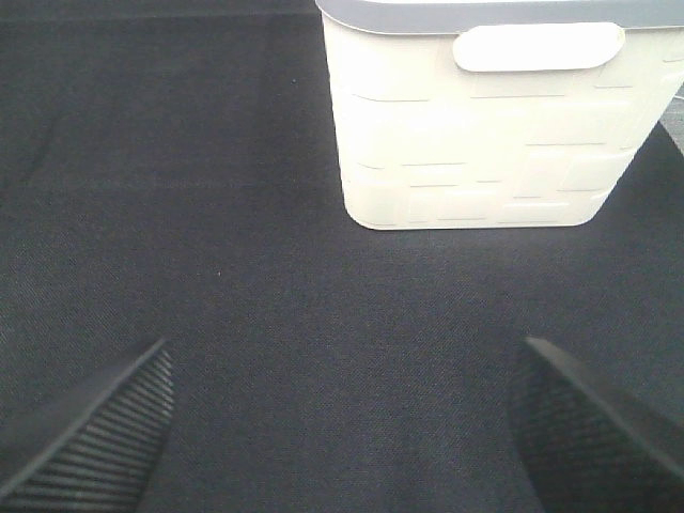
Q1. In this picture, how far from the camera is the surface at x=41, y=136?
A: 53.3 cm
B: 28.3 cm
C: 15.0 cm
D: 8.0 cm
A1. A

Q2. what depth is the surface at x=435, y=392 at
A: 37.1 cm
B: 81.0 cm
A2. A

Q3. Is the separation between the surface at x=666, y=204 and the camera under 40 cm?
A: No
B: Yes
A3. A

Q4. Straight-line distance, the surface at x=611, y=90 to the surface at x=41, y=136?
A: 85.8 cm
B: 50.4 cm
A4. B

